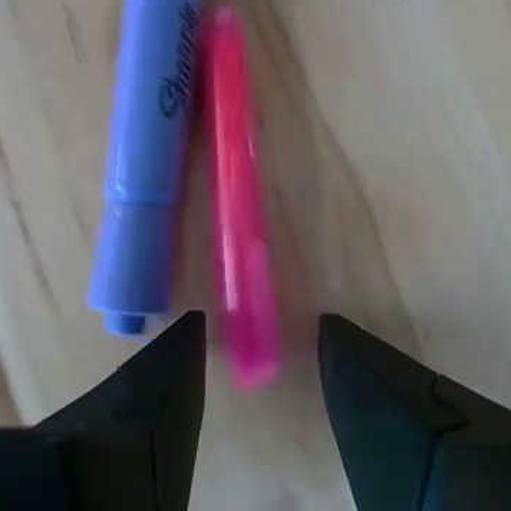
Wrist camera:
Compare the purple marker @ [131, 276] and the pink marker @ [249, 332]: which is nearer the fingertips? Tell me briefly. The pink marker — that one's closer.
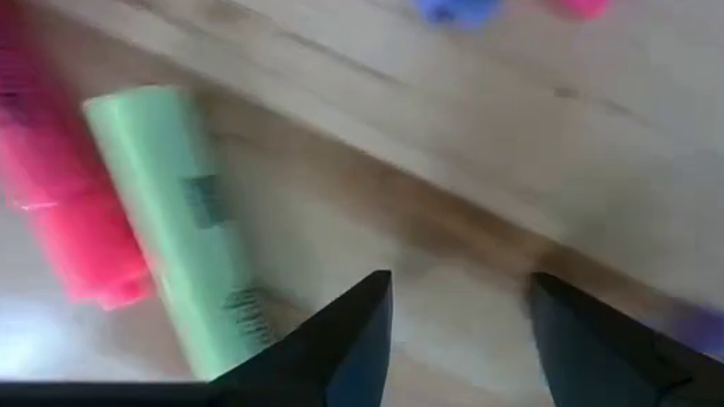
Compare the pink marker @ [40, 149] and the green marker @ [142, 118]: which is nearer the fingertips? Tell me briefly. The green marker — that one's closer.
